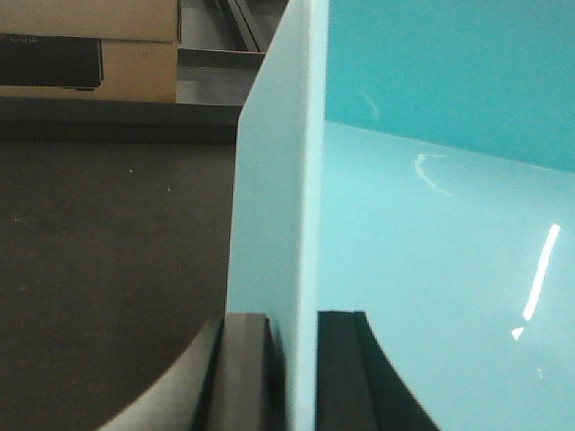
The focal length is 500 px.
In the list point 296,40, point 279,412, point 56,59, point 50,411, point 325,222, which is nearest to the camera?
point 279,412

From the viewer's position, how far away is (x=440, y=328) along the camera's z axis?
22.5cm

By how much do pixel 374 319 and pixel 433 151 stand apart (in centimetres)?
9.6

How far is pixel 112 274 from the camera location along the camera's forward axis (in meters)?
0.628

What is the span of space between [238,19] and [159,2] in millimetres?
889

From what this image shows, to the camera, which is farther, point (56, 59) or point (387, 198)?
point (56, 59)

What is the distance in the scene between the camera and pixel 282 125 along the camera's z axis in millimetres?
141

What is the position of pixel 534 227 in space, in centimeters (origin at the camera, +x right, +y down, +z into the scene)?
(12.8, 0.6, 26.3)

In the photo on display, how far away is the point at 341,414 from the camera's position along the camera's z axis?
0.077 m

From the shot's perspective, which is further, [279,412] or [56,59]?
[56,59]

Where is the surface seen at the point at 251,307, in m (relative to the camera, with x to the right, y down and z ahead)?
(-0.011, 0.028, 0.152)

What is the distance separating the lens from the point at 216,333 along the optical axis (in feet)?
0.336

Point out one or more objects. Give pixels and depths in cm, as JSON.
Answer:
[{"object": "blue bin", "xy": [451, 235], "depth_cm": 24.1}]

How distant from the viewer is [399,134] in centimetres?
25.3

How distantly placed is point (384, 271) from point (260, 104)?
0.093m

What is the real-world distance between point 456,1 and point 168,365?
1.530 ft

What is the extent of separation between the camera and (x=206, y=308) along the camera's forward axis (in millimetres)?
616

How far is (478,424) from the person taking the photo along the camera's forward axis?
0.215 metres
